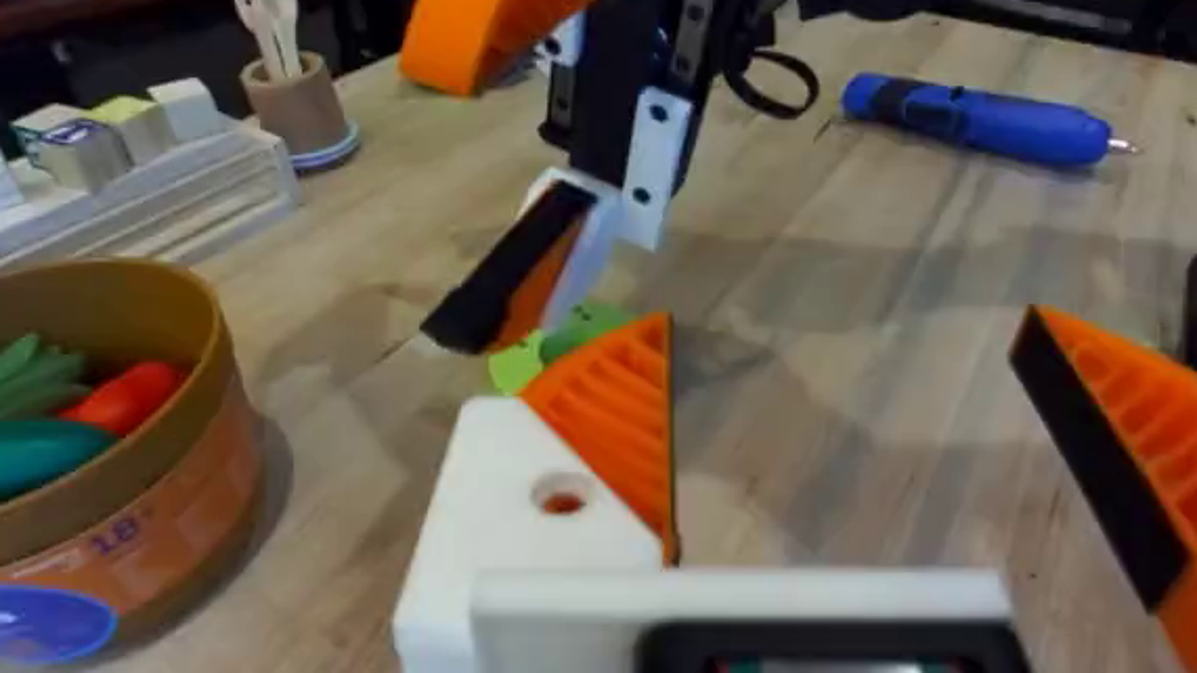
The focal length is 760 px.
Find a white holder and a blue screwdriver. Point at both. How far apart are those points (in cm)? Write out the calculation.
White holder: at (177, 191), depth: about 48.0 cm
Blue screwdriver: at (977, 122), depth: about 59.8 cm
Difference across the image: about 55.8 cm
Depth difference = 59.8 - 48.0 = 11.8 cm
Distance = sqrt(difference across the image^2 + depth difference^2) = sqrt(55.8^2 + 11.8^2) = 57.0 cm
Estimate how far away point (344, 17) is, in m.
2.658
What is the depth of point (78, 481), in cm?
23.6
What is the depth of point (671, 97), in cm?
27.1
